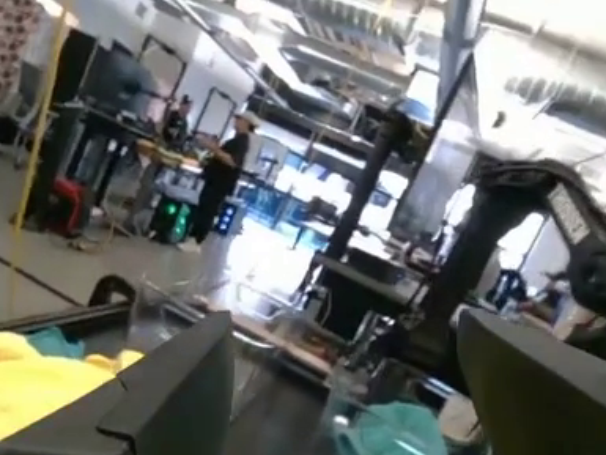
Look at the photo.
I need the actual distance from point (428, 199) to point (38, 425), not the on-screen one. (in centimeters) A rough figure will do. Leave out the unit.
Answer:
126
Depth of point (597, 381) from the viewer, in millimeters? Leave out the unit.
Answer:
71
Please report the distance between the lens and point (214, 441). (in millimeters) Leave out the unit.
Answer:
93
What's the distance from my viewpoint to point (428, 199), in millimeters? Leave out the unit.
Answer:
1269
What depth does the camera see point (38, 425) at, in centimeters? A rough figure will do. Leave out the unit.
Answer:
6
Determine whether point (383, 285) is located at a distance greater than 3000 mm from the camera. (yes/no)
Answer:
no
